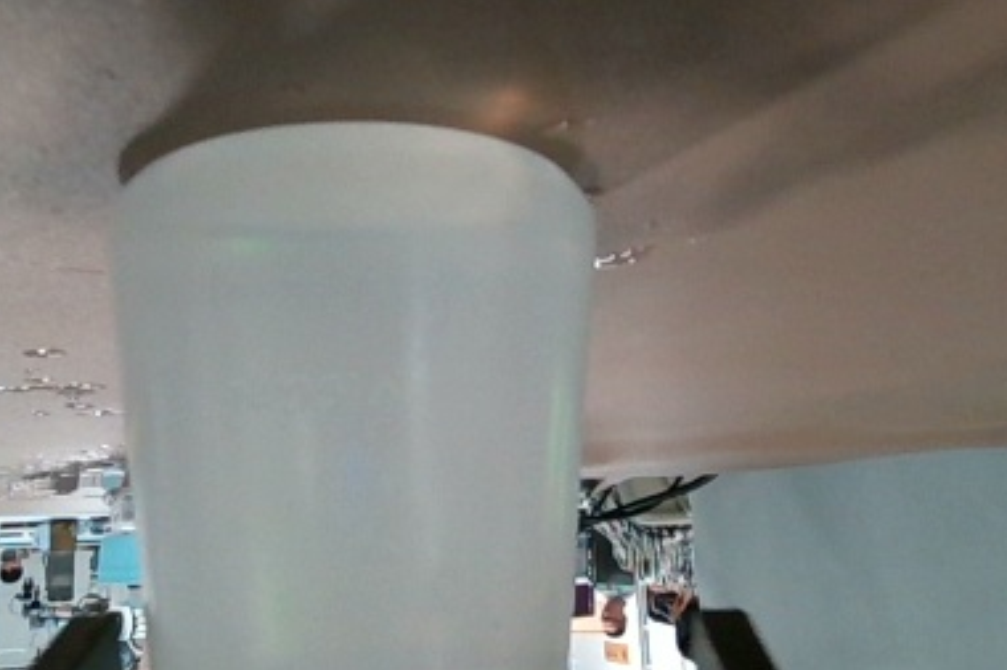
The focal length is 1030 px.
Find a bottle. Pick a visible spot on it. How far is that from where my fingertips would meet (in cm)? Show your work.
Where the fingertips would meet: at (413, 629), depth ~ 16.4 cm
Bottle: at (356, 464), depth ~ 12.1 cm
Ahead = object depth - fingertip depth = 12.1 - 16.4 = -4.3 cm
Right of the fingertips ~ -0.4 cm
Down from the fingertips ~ -3.5 cm
Straight-line distance = sqrt(ahead**2 + right**2 + down**2) = sqrt((-4.3)**2 + (-0.4)**2 + (-3.5)**2) = 5.6 cm
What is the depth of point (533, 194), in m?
0.135
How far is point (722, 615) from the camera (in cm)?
14.4
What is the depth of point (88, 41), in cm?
10.4
